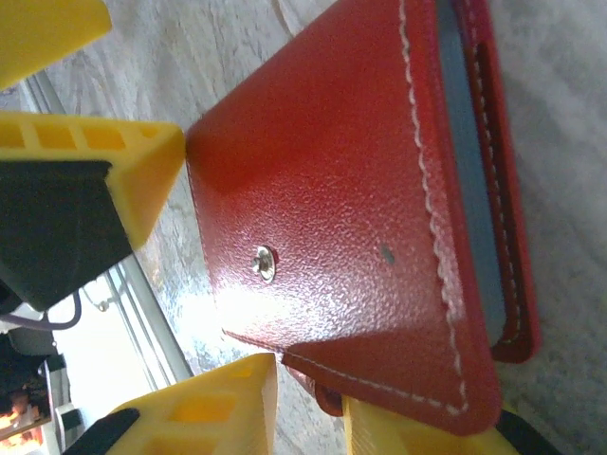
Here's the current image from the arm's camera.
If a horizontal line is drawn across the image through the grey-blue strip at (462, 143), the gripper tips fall below it.
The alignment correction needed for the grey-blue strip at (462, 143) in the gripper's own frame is 24 mm to the right and 59 mm up.
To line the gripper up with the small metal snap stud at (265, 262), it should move 11 mm to the left and 25 mm up.
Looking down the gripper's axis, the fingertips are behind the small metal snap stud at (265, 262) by 10 mm.
